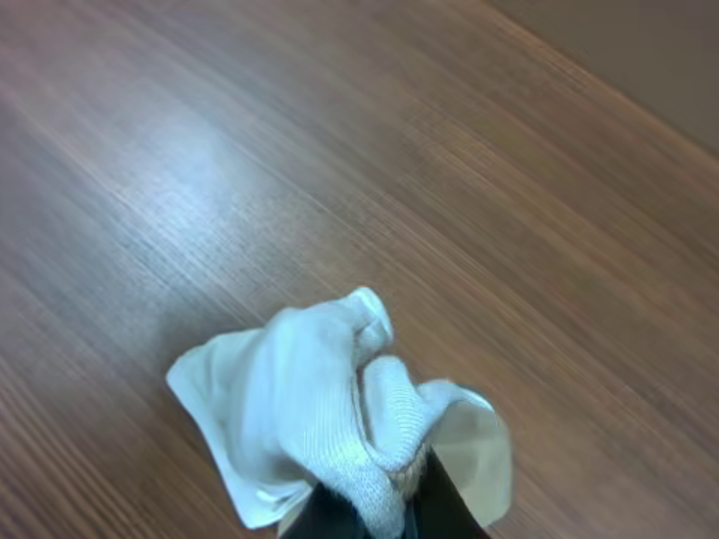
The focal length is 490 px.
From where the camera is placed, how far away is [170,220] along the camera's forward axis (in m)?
0.38

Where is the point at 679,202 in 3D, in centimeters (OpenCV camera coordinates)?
(27.3, -5.7, 39.3)

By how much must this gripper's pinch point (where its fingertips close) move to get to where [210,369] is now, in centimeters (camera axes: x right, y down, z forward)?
(-10.4, 3.1, 23.2)

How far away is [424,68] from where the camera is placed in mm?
439

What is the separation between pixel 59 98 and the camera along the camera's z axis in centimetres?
41.8

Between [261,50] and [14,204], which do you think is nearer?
[14,204]

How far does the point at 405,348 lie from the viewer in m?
0.35

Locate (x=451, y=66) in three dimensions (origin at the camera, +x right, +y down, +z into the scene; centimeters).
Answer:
(8.5, -18.7, 44.0)

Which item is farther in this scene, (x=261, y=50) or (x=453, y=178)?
(x=261, y=50)

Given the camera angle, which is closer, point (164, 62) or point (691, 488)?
point (691, 488)

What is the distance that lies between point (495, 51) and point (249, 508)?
42.7 centimetres

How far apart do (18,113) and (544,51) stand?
1.514 feet

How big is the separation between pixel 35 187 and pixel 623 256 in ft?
1.52

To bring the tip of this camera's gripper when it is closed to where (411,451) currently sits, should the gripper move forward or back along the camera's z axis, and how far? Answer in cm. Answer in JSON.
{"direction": "back", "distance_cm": 1.7}

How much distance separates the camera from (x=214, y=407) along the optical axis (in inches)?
12.48

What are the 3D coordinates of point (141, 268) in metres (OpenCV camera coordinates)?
(-0.158, -0.001, 0.366)

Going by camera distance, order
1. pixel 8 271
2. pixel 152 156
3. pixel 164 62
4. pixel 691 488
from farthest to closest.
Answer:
1. pixel 164 62
2. pixel 152 156
3. pixel 8 271
4. pixel 691 488

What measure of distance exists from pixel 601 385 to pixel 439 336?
0.12 metres

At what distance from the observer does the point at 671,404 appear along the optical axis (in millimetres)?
334

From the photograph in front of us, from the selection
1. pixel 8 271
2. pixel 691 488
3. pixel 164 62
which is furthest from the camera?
pixel 164 62

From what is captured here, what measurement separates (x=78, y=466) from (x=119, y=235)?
160 millimetres

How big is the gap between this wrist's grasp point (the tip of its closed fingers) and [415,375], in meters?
0.25

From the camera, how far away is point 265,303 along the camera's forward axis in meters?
0.36

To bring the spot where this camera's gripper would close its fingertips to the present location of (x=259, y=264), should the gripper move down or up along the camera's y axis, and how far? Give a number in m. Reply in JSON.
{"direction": "up", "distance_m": 0.038}

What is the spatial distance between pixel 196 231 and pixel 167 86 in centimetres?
14.3

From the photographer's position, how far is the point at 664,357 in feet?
1.14

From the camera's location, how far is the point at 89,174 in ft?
1.29
